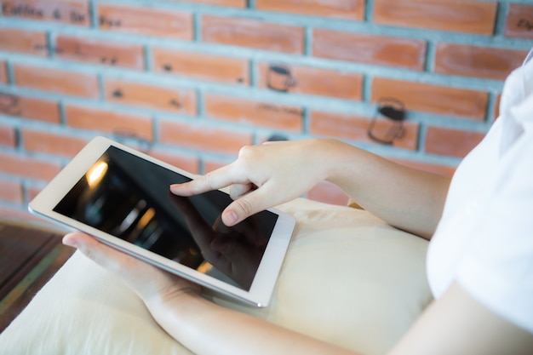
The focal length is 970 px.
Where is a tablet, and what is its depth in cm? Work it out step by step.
Pixel: (167, 221)
Opposite edges: (57, 175), (279, 267)
Size in the image = sqrt((279 - 57)^2 + (267 - 175)^2) = 240 px
Physical size ≈ 24.0 cm
Depth = focal length * physical size / size in the image = 970 * 24.0 / 240 = 97.0 cm
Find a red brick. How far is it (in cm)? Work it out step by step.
Pixel: (432, 98)
Opposite edges: (372, 87), (486, 106)
Size in the image = sqrt((486 - 372)^2 + (106 - 87)^2) = 116 px
Physical size ≈ 16.7 cm
Depth = focal length * physical size / size in the image = 970 * 16.7 / 116 = 139.6 cm
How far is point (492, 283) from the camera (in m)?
0.75
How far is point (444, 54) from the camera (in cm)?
135.2
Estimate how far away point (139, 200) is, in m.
0.99
